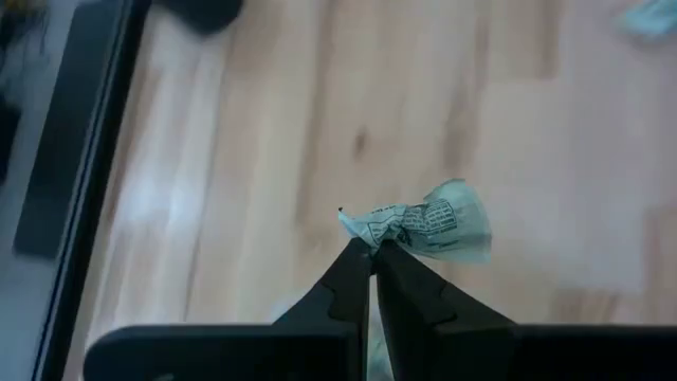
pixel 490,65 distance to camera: 9.2 inches
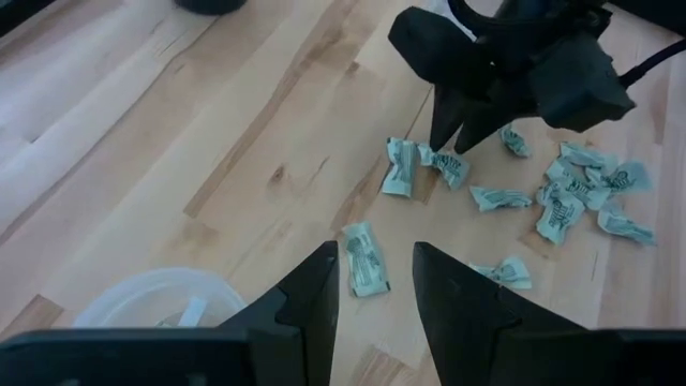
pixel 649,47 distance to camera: 17.9 inches
